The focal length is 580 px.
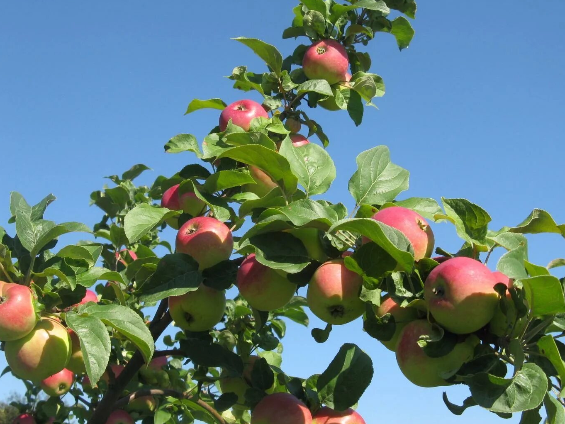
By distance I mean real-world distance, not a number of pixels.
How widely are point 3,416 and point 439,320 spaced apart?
10.7 meters

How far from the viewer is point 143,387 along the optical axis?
3.15m

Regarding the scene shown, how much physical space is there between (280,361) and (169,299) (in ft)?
4.29

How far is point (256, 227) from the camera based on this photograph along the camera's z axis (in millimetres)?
1565

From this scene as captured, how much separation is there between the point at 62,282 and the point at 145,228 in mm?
369

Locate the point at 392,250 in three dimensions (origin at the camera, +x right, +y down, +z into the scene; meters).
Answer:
(0.26, 0.09, 1.35)

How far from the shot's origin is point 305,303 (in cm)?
289

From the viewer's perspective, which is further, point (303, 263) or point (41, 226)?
point (41, 226)

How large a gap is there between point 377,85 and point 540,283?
166 cm

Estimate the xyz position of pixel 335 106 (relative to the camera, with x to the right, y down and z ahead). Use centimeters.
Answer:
(24, -48, 259)

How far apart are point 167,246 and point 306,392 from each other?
182 cm

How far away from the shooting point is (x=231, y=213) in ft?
6.84

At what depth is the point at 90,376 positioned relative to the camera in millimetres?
1556

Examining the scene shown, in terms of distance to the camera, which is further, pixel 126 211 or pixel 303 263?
pixel 126 211

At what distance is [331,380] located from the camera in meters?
1.76

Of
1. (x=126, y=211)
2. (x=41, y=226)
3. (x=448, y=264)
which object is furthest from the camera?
(x=126, y=211)

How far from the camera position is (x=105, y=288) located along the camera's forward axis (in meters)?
2.56

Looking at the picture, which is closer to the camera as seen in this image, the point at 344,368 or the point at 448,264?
the point at 448,264

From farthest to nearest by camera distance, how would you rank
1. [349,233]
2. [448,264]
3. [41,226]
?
1. [41,226]
2. [349,233]
3. [448,264]

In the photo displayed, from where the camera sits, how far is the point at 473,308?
1295 mm

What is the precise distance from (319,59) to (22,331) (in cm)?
155

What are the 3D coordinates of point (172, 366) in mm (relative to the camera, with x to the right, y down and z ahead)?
(-674, 949, 3585)

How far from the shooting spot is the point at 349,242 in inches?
63.8
